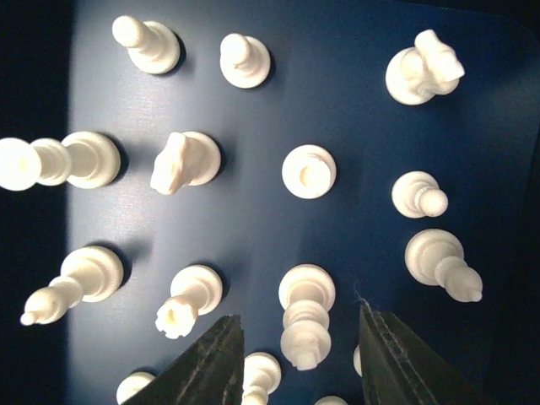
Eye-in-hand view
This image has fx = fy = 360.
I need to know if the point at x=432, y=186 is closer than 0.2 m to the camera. Yes
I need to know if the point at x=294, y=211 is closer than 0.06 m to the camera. No
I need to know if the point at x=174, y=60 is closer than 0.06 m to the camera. No
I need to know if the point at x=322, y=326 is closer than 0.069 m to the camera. No
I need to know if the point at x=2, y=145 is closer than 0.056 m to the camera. No
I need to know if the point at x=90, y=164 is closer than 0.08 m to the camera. No
